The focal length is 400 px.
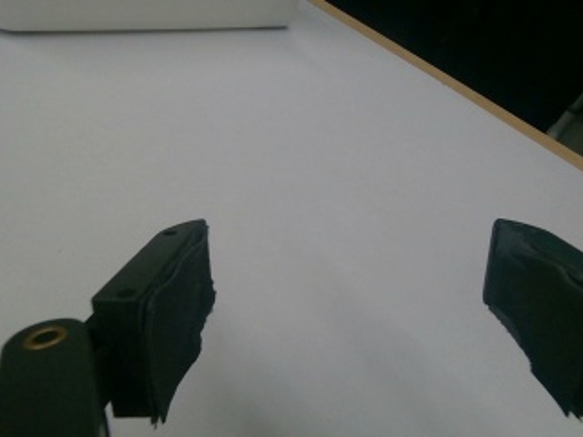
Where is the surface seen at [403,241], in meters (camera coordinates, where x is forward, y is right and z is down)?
(0.220, 0.063, 0.013)

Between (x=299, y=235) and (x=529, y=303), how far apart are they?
131mm

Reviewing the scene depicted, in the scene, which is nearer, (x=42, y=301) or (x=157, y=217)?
(x=42, y=301)

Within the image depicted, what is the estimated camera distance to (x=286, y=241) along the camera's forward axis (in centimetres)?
19.8

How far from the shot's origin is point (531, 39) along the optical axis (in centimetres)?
149.3

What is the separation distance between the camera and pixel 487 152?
327 mm

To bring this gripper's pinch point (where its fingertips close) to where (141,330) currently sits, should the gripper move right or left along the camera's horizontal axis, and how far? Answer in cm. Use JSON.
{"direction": "left", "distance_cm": 3.9}

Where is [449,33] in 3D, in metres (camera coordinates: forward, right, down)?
(1.412, 0.576, -0.677)

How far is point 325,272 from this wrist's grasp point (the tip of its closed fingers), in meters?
0.081

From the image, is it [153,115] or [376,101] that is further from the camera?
[376,101]

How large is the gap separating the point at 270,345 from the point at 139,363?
0.316ft

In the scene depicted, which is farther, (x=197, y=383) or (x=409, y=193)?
(x=409, y=193)

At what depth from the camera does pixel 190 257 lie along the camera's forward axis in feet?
0.273

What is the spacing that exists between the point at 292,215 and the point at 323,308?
5.7cm

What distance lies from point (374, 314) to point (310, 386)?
0.048m

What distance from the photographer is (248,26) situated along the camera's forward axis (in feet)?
1.227

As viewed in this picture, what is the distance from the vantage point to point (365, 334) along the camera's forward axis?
170 mm

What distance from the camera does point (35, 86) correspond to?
23.5 centimetres

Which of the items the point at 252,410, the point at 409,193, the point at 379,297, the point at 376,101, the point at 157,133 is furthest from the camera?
the point at 376,101

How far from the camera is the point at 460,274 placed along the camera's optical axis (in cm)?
21.2

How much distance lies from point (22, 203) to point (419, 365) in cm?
18.4

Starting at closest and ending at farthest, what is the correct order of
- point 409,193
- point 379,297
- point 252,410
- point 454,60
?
1. point 252,410
2. point 379,297
3. point 409,193
4. point 454,60

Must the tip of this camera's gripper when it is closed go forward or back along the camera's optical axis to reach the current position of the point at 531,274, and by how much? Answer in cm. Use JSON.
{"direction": "back", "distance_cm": 3.2}

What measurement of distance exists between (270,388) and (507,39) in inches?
71.68

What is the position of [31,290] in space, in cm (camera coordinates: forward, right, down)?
(15.0, -9.5, 2.6)

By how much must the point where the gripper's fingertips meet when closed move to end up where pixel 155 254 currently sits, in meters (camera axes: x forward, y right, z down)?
(-0.032, -0.042, 0.001)

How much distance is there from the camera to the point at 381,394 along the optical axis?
0.500 ft
